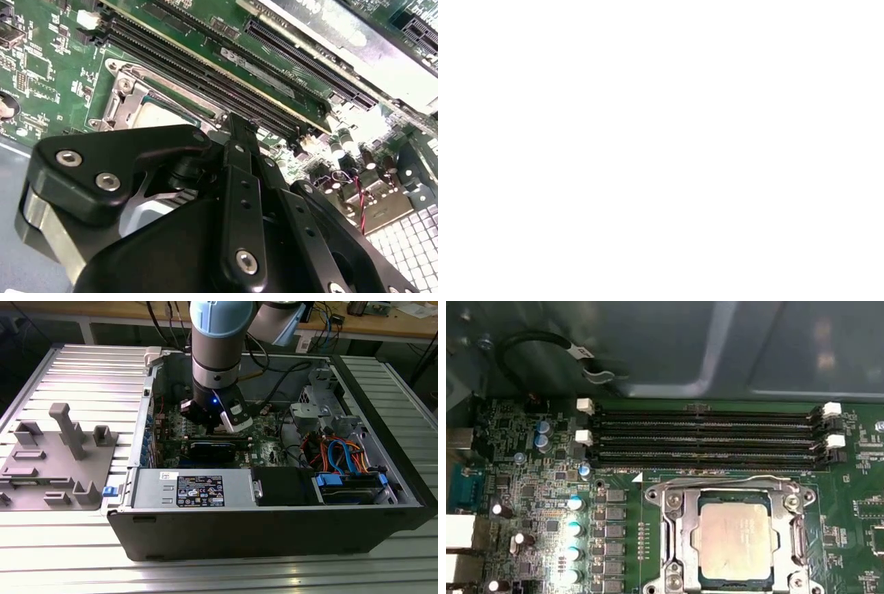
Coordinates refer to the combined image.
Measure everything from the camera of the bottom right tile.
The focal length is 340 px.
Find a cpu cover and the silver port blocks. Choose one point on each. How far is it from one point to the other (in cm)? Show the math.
Cpu cover: pixel (675, 540), depth ~ 19.3 cm
Silver port blocks: pixel (448, 533), depth ~ 16.8 cm
Difference across the image ~ 11.5 cm
Depth difference = 19.3 - 16.8 = 2.5 cm
Distance = sqrt(difference across the image**2 + depth difference**2) = sqrt(11.5**2 + 2.5**2) = 11.8 cm
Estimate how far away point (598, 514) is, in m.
0.20
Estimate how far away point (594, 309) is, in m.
0.15
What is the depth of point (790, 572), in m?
0.19
